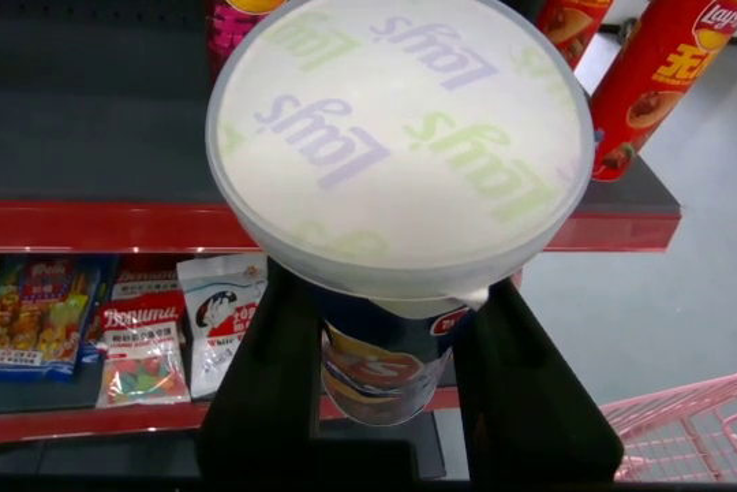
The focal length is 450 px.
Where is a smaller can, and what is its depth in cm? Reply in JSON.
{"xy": [684, 29], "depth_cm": 33.8}
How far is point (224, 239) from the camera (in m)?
0.355
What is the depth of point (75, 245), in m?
0.340
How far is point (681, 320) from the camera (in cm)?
154.6
